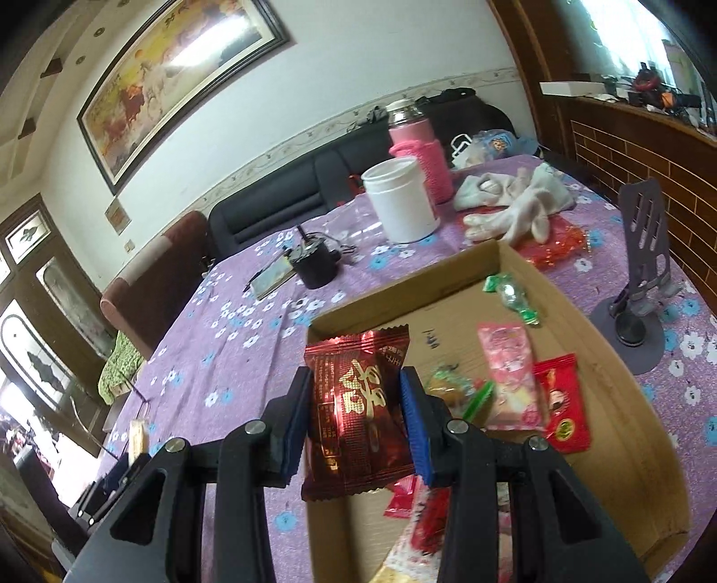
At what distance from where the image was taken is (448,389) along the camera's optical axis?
17.0 centimetres

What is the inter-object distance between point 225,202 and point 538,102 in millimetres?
1923

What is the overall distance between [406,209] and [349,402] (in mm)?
303

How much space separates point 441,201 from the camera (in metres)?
0.425

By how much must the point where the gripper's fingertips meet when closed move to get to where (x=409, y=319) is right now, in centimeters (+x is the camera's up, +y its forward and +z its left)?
(1.9, 13.4, -5.0)

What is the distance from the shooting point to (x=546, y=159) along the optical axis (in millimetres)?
848

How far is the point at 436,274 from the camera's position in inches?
9.85

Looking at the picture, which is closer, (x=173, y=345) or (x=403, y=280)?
(x=403, y=280)

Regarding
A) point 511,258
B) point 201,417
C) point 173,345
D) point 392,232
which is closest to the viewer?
point 511,258

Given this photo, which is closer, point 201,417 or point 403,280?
point 403,280

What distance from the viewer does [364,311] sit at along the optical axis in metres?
0.266

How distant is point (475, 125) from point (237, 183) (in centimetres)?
148.5

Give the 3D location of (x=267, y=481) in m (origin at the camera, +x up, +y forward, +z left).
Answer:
(-0.049, 0.061, 0.024)

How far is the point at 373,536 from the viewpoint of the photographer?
131mm

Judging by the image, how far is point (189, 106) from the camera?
120.7 cm

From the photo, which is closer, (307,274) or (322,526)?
(322,526)

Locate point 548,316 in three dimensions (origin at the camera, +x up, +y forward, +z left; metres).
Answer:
(-0.012, 0.183, -0.155)

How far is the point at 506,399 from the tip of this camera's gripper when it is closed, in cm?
9.8

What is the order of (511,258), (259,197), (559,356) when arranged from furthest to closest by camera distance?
(259,197) → (511,258) → (559,356)

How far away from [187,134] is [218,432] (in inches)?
76.64

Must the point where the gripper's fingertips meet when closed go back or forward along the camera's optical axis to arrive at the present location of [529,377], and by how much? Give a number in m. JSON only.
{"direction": "forward", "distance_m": 0.021}

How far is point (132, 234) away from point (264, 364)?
2558mm

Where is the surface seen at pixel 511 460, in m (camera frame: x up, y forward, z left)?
(-0.046, 0.061, -0.045)

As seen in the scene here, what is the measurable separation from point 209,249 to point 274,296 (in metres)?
1.494

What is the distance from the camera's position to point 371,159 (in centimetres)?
124.5

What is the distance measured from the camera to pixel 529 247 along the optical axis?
256mm

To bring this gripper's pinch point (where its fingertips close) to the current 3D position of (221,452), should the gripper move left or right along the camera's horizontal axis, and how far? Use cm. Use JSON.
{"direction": "left", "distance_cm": 3.8}
